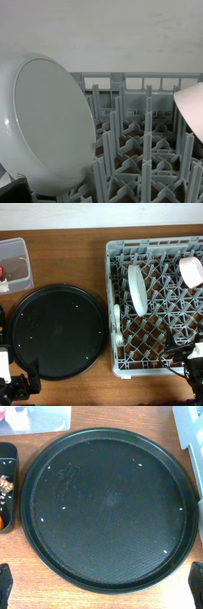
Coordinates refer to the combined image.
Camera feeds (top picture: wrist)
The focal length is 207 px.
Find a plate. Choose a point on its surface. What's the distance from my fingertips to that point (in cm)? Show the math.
Where the fingertips would meet: pixel (127, 190), depth ≈ 9.5 cm
Plate: pixel (41, 124), depth ≈ 22.1 cm
Ahead = object depth − fingertip depth = 22.1 − 9.5 = 12.6 cm
Right of the fingertips ≈ -9.3 cm
Down from the fingertips ≈ -2.4 cm
Straight-line distance = √(ahead² + right² + down²) = √(12.6² + (-9.3)² + (-2.4)²) = 15.8 cm
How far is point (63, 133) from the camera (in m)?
0.255
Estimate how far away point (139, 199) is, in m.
0.273
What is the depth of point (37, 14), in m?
0.549
